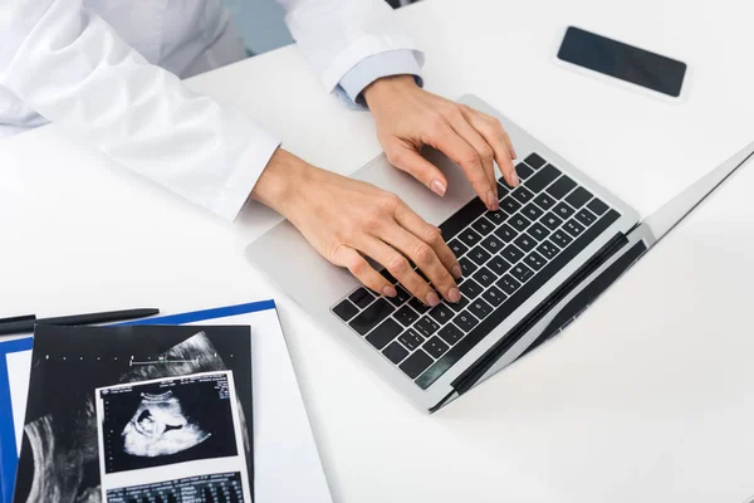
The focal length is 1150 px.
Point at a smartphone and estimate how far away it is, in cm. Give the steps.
Pixel: (622, 62)
Edge pixels: (563, 42), (682, 82)
Size in pixels = √((682 - 563)² + (82 - 42)²) = 126 px
Physical size ≈ 13.0 cm
Distance from the camera = focal length · physical size / size in pixels = 1150 · 13.0 / 126 = 118.7 cm
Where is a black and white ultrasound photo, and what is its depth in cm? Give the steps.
Pixel: (167, 423)
Edge pixels: (103, 434), (231, 410)
Size in pixels = √((231 - 103)² + (434 - 410)²) = 130 px
Physical size ≈ 9.8 cm
Distance from the camera = focal length · physical size / size in pixels = 1150 · 9.8 / 130 = 86.7 cm
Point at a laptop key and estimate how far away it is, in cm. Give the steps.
Pixel: (372, 316)
Edge pixels: (353, 328), (390, 303)
Size in pixels = √((390 - 353)² + (328 - 303)²) = 45 px
Physical size ≈ 3.7 cm
Distance from the camera = focal length · physical size / size in pixels = 1150 · 3.7 / 45 = 94.6 cm
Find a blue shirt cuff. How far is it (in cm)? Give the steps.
Pixel: (375, 73)
Edge pixels: (336, 92), (415, 57)
Size in pixels = √((415 - 336)² + (92 - 57)²) = 86 px
Physical size ≈ 8.4 cm
Distance from the camera = focal length · physical size / size in pixels = 1150 · 8.4 / 86 = 112.3 cm
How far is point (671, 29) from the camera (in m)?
1.231
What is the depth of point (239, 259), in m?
0.985
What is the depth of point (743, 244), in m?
0.934
